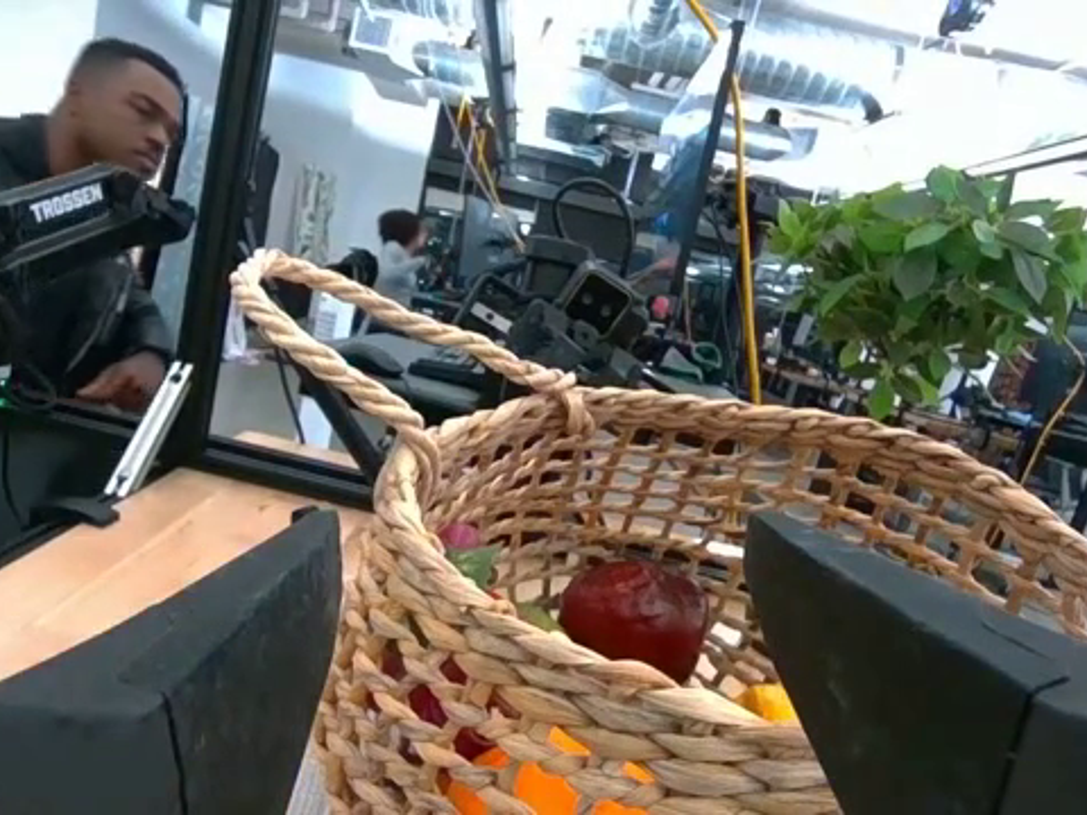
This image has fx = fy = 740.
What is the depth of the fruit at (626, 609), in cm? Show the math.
Actual size ≈ 8.2 cm
Endpoints: (568, 588), (702, 636)
Size in the image = √((702 − 568)² + (636 − 588)²) = 142 px
Distance = focal length × actual size ÷ size in the image = 740 × 8.2 ÷ 142 = 42.7 cm
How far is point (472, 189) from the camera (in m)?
4.934
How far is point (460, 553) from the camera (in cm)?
35.0
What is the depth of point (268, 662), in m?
0.076
